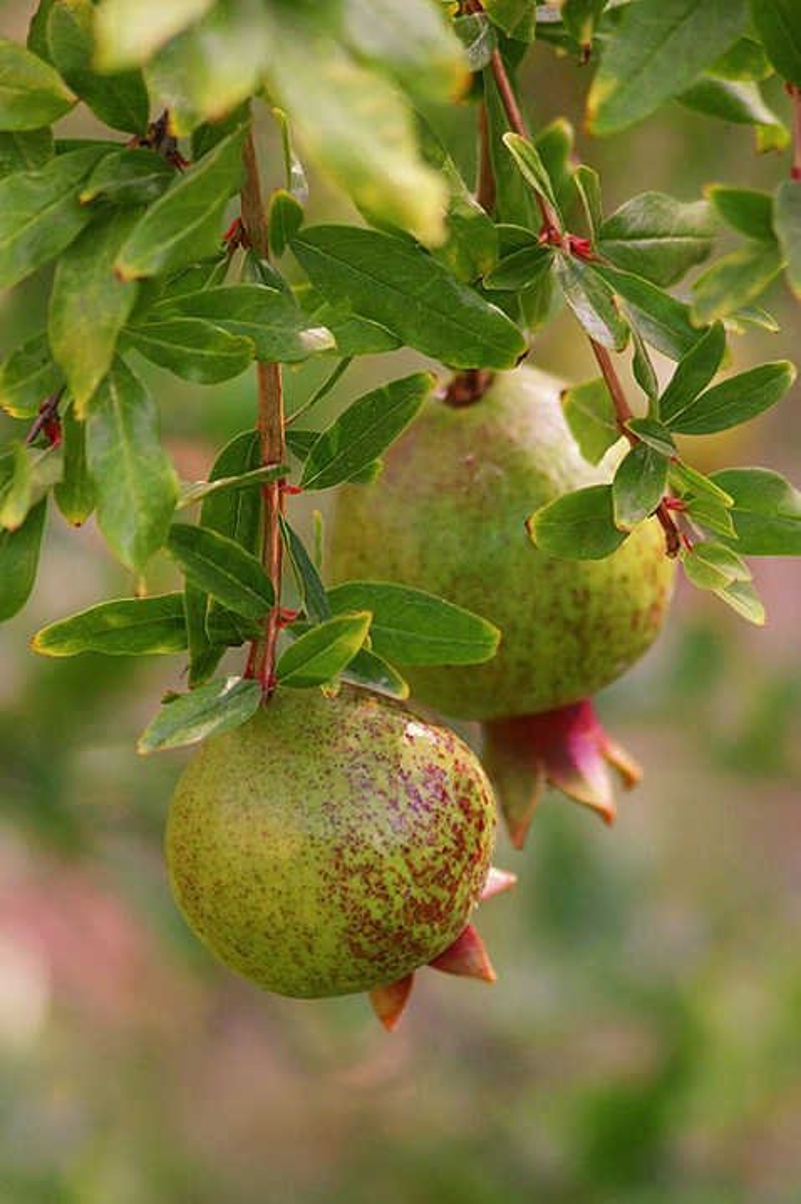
(1) Planning a pinch grasp on the unripe pomegranate at <508, 581>: how wide is it? Tell me briefly.
Solution: 3.1 inches
(2) Camera-wise, the fruit stalk at <265, 428> or the unripe pomegranate at <508, 581>, which is closer? Tell me briefly.
Solution: Going with the fruit stalk.
(3) how long is the green leaf at <235, 529>
Tell me briefly.
Solution: Somewhere around 2.0 inches.
(4) Can u tell how long the fruit stalk at <265, 428> is
Answer in a sentence.
Solution: My estimate is 4.4 inches.
(5) From where this photo was taken, how far away is the green leaf at <235, 529>? Answer in a sentence.
Solution: The green leaf at <235, 529> sits about 19.3 inches away.
